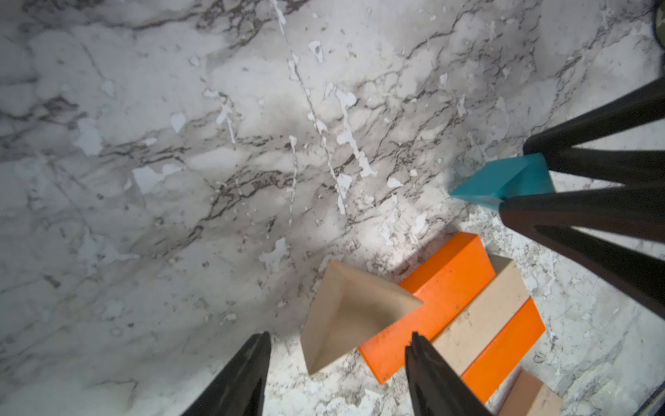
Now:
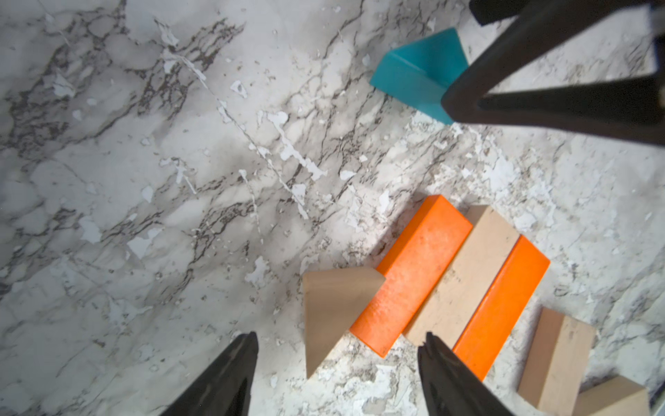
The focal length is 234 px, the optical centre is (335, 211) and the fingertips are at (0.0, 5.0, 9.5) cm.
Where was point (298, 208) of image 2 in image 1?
[338, 199]
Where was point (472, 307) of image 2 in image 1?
[474, 354]
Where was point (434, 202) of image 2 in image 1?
[471, 240]
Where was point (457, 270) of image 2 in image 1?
[471, 313]
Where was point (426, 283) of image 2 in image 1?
[441, 318]
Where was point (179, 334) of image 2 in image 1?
[162, 299]
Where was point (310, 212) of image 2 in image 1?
[348, 208]
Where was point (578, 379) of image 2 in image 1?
out of view
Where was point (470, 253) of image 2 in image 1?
[487, 300]
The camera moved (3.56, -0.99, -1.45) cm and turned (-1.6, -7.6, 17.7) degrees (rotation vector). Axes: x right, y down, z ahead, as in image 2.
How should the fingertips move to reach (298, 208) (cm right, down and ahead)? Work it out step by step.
Same point in image 1: (338, 199)
Lens distortion: small
With the camera's turn undone = (338, 199) rotated by (1.6, 7.6, -17.7) degrees = (364, 187)
Disparity in x = 364 - 298 = 66 px
Pixels from centre = 364 - 335 = 29 px
Depth = (focal length * move right - pixels from centre * move ahead) / disparity = (234 * 3.56 - 29 * (-1.45)) / 66 = (833.04 - (-42.05)) / 66 = 875.09 / 66 = 13.3 cm
Right of the camera = (x - centre x) * depth / focal length = (298 - 335) * 13.3 / 234 = -2.1 cm
Down from the camera = (y - centre y) * depth / focal length = (208 - 211) * 13.3 / 234 = -0.2 cm
From the fingertips = (right, down, depth) - fingertips = (-2.1, -0.2, 13.3) - (0.0, 5.0, 9.5) = (-2.1, -5.2, 3.8) cm
Between the fingers? no
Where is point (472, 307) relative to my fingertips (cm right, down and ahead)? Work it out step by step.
Same point in image 1: (474, 354)
Lens distortion: small
With the camera's turn undone = (474, 354) rotated by (1.6, 7.6, -17.7) degrees = (558, 302)
Disparity in x = 558 - 472 = 86 px
Pixels from centre = 558 - 335 = 223 px
Depth = (focal length * move right - pixels from centre * move ahead) / disparity = (234 * 3.56 - 223 * (-1.45)) / 86 = (833.04 - (-323.35)) / 86 = 1156.39 / 86 = 13.4 cm
Right of the camera ≈ 7.9 cm
Down from the camera ≈ 5.2 cm
From the fingertips = (right, down, depth) - fingertips = (7.9, 5.2, 13.4) - (0.0, 5.0, 9.5) = (7.9, 0.2, 3.9) cm
Between the fingers? no
